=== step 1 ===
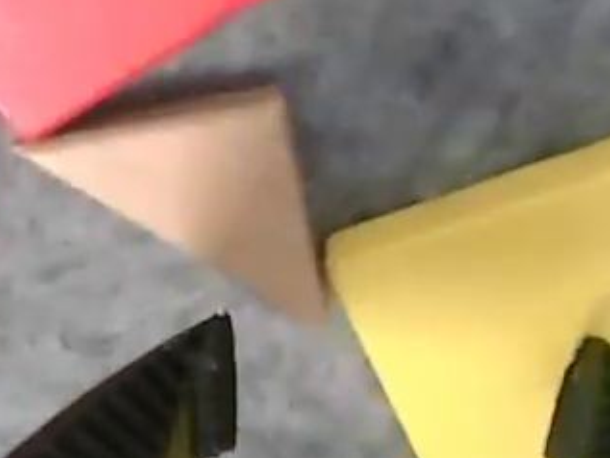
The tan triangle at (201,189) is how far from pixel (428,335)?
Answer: 38 mm
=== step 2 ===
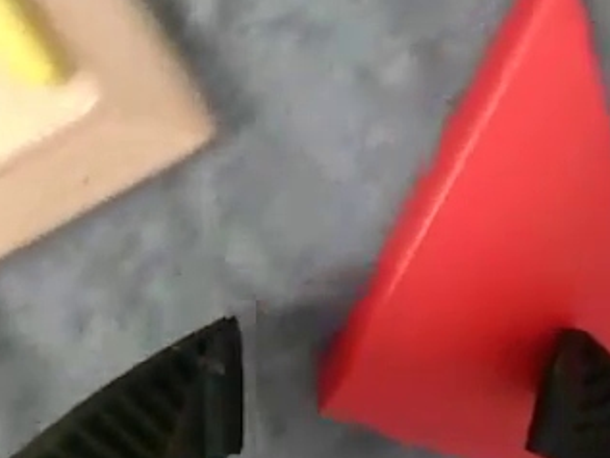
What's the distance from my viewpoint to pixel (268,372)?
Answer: 128 mm
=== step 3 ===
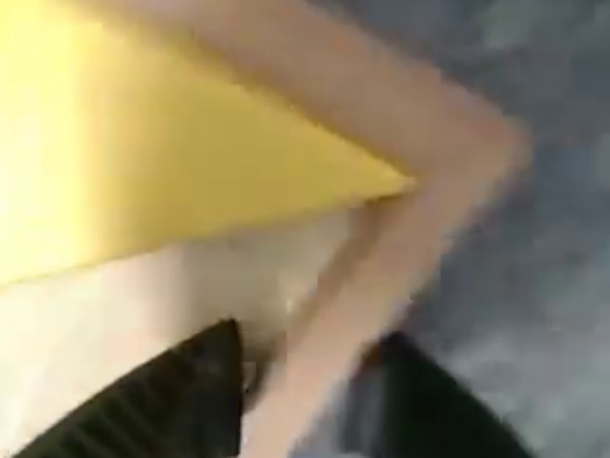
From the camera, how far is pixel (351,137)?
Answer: 99 mm
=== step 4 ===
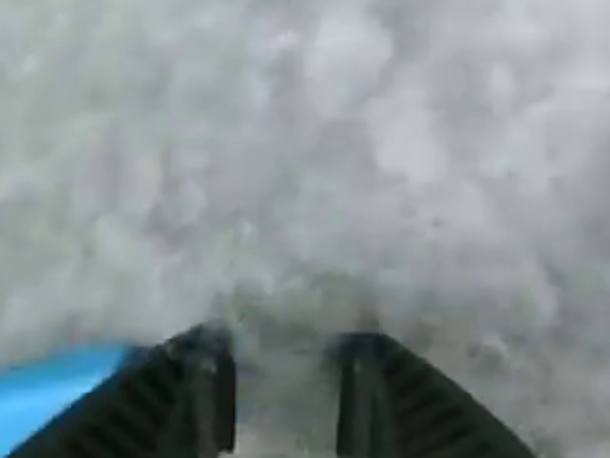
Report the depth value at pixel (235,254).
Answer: 112 mm
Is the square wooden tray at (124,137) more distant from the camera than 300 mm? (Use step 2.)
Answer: nope
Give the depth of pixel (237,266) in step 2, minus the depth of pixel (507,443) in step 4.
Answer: 21 mm
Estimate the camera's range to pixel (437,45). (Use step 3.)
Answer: 99 mm
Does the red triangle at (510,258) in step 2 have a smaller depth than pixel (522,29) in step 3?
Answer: nope
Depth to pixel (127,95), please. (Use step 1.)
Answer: 113 mm
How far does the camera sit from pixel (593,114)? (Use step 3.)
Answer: 103 mm
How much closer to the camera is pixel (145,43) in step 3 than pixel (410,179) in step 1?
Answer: 24 mm
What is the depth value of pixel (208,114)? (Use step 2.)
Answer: 111 mm
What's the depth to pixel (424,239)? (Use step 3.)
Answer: 106 mm
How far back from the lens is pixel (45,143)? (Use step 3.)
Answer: 99 mm
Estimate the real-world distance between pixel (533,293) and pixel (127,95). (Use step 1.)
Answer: 60 mm
